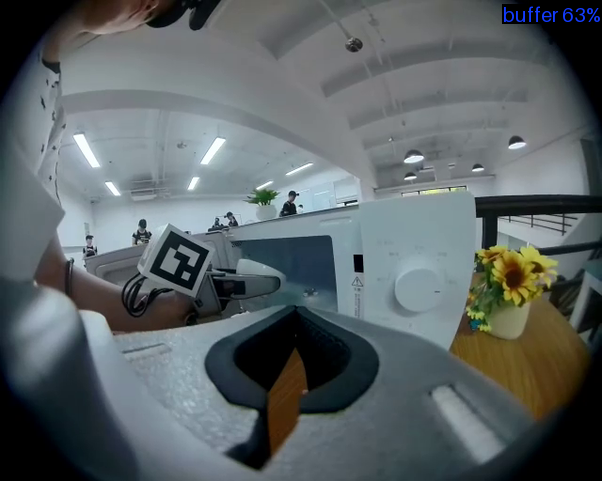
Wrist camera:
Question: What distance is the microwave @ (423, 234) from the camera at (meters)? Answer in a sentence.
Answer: The microwave @ (423, 234) appears at a camera distance of 0.09 m.

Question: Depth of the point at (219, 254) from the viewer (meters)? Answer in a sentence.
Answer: The point at (219, 254) is at a depth of 0.34 m.

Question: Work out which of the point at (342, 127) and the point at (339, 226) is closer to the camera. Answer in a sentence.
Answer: Of the point at (342, 127) and the point at (339, 226), the shallower in depth is the point at (339, 226).

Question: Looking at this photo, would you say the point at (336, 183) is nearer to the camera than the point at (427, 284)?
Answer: no

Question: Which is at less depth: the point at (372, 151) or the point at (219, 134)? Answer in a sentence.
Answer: Comparing the point at (372, 151) and the point at (219, 134), the smaller distance from the camera belongs to the point at (219, 134).

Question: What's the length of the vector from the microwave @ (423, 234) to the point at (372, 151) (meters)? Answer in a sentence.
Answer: The distance separating the microwave @ (423, 234) and the point at (372, 151) is roughly 5.45 m.

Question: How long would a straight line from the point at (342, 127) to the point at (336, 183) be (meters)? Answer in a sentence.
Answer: distance from the point at (342, 127) to the point at (336, 183) is roughly 2.09 m

